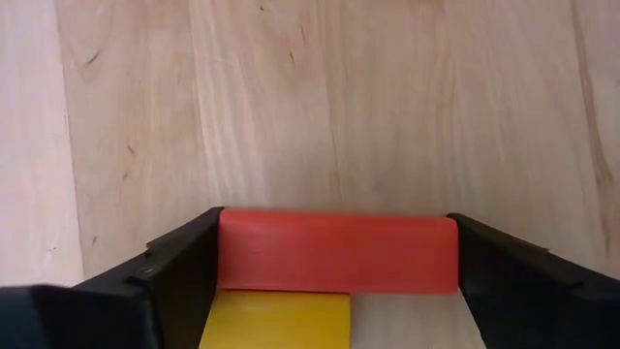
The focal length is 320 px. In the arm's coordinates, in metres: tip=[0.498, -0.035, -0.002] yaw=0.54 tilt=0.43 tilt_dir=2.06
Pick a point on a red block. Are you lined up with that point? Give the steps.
Red block: pixel (337, 253)
Going straight down, the gripper lands at: (341, 232)
Error right in the image ≈ -0.003 m
Error up in the image ≈ -0.005 m
Image right, in the arm's axes = (cos(yaw), sin(yaw)) = (cos(0.54), sin(0.54)) = (0.858, 0.514)
Image up, in the arm's axes = (-sin(yaw), cos(yaw)) = (-0.514, 0.858)
Move = error right × image right + error up × image up = -0.003 × (0.858, 0.514) + (-0.005) × (-0.514, 0.858) = (0.000, -0.006) m
Goal = tip + move = (0.498, -0.035) + (0.000, -0.006) = (0.498, -0.041) m
Length of the move = √(0.000² + (-0.006)²) = 0.006 m
Lined up (within 0.02 m)? 0.006 < 0.02, so yes
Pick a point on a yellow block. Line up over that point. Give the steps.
Yellow block: pixel (276, 320)
Going straight down, the gripper lands at: (341, 232)
Error right in the image ≈ -0.022 m
Error up in the image ≈ -0.024 m
Image right, in the arm's axes = (cos(yaw), sin(yaw)) = (cos(0.54), sin(0.54)) = (0.858, 0.514)
Image up, in the arm's axes = (-sin(yaw), cos(yaw)) = (-0.514, 0.858)
Move = error right × image right + error up × image up = -0.022 × (0.858, 0.514) + (-0.024) × (-0.514, 0.858) = (-0.007, -0.032) m
Goal = tip + move = (0.498, -0.035) + (-0.007, -0.032) = (0.491, -0.067) m
Length of the move = √((-0.007)² + (-0.032)²) = 0.033 m
Lined up already (within 0.02 m)? 0.033 ≥ 0.02, so no
